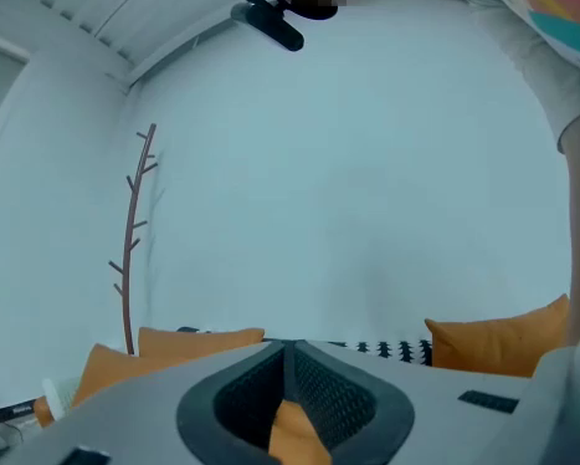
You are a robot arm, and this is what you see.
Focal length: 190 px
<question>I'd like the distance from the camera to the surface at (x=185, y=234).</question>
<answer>Roughly 840 mm</answer>
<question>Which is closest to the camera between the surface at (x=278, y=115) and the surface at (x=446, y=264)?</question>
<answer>The surface at (x=446, y=264)</answer>
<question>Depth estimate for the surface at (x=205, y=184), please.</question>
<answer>Roughly 846 mm</answer>
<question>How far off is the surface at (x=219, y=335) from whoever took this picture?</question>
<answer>Roughly 578 mm</answer>
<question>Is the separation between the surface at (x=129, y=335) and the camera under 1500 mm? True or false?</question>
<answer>True</answer>
